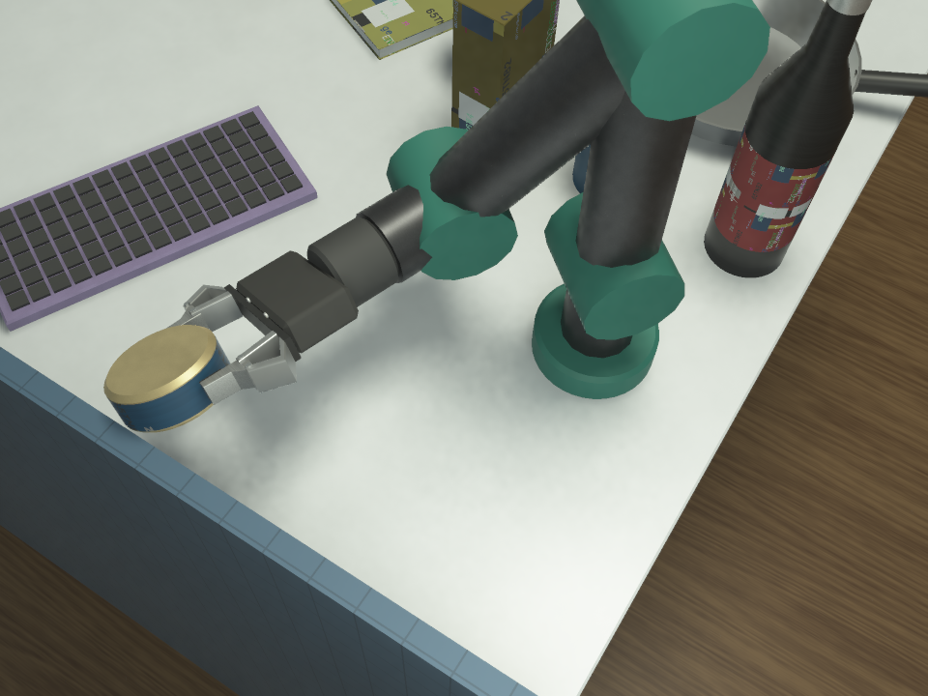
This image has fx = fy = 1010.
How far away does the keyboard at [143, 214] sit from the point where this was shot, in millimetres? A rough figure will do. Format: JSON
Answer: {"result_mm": 935}
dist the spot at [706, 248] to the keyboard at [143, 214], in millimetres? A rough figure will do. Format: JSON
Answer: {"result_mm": 527}
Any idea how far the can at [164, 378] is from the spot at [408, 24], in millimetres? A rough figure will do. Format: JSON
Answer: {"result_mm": 558}
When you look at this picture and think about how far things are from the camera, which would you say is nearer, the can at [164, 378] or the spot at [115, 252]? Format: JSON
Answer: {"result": "can at [164, 378]"}
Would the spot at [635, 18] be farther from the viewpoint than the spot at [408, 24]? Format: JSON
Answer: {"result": false}
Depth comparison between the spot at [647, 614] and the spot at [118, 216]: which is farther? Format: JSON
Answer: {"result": "spot at [647, 614]"}
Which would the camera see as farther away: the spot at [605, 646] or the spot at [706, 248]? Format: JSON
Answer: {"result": "spot at [706, 248]"}
